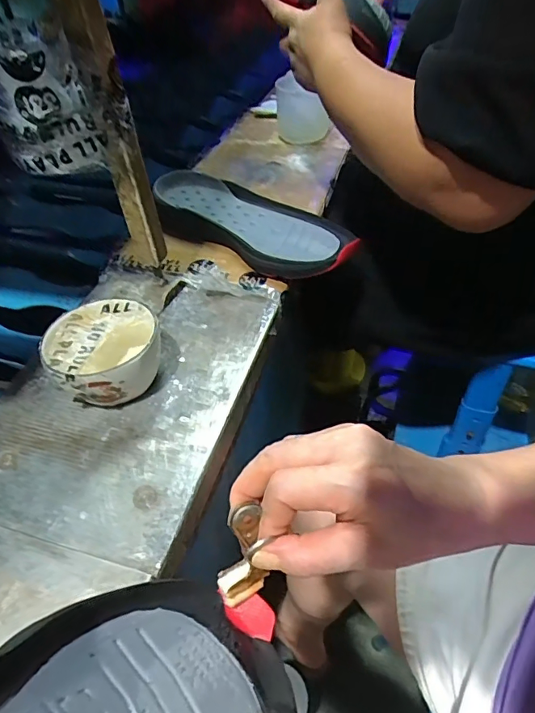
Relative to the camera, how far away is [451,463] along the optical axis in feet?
0.857

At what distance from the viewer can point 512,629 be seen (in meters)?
0.363

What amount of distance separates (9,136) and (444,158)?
1.248 feet

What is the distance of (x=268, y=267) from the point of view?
0.557 metres

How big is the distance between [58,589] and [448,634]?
323mm

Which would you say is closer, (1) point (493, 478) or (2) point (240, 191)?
(1) point (493, 478)

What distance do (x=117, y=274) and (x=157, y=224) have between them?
5.54 inches

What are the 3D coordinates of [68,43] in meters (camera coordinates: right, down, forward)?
(-0.162, -0.255, 0.376)

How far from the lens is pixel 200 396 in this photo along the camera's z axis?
1.481ft

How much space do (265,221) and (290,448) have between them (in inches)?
18.17

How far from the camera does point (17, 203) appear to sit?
92.0 cm

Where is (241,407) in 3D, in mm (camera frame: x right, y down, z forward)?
(-27, 51, 465)

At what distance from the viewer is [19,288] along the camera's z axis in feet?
2.341

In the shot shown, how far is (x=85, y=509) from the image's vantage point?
37.7cm

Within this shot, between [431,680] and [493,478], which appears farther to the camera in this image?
[431,680]

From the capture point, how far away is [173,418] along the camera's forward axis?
1.433 feet

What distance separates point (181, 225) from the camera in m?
0.638

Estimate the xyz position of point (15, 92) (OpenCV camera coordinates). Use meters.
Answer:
(-0.209, -0.219, 0.382)

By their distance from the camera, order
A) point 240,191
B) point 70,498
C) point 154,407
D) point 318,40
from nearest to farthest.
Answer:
point 70,498, point 154,407, point 318,40, point 240,191

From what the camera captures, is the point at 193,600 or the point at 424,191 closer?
the point at 193,600

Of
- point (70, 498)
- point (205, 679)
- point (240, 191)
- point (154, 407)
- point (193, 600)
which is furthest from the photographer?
point (240, 191)

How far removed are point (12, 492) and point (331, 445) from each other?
30.8 centimetres

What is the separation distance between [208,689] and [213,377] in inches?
11.52
